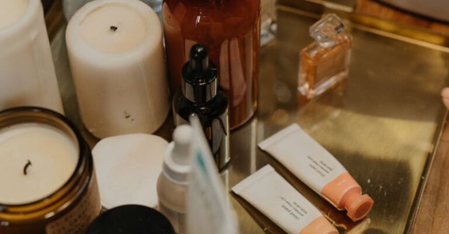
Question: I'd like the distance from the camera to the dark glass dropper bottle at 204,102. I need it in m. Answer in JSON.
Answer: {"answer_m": 0.670}

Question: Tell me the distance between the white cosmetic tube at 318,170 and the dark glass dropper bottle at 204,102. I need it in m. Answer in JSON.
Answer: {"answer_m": 0.098}

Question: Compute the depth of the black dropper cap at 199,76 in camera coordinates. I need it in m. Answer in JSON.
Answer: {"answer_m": 0.651}

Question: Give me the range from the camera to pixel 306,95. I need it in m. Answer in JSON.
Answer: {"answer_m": 0.783}

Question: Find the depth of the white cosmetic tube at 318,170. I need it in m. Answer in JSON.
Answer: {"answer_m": 0.712}

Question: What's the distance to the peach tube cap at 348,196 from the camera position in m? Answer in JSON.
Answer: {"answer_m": 0.694}

